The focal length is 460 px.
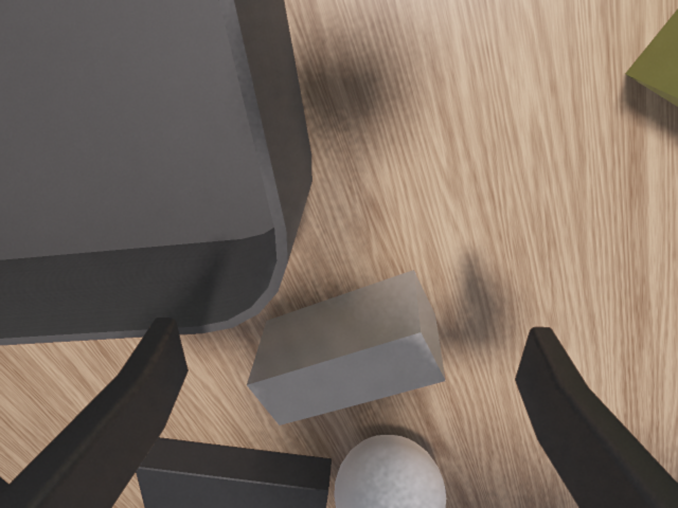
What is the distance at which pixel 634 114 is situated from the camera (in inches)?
7.32

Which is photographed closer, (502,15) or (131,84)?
(502,15)

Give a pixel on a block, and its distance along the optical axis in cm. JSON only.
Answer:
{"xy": [348, 350], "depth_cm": 20.6}

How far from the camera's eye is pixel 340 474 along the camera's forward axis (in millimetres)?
275

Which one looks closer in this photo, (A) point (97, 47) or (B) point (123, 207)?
(A) point (97, 47)

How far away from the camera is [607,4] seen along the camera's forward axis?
0.546 ft

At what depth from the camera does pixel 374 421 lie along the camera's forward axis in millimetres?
297

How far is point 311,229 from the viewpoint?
225 mm

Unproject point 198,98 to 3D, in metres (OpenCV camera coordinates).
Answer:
(-0.058, -0.064, 0.192)

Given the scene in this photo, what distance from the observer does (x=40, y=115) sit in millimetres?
201

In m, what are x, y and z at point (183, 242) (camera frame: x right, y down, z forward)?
(-0.077, -0.006, 0.231)

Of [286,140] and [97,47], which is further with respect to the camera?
[97,47]

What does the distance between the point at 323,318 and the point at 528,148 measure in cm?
12.3

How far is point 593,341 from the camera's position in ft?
0.818

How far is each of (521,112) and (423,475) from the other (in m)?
0.197

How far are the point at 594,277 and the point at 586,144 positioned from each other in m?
0.071

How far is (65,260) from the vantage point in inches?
9.20

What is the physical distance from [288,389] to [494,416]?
0.142 metres

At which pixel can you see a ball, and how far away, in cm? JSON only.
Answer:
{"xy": [389, 476], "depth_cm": 25.6}
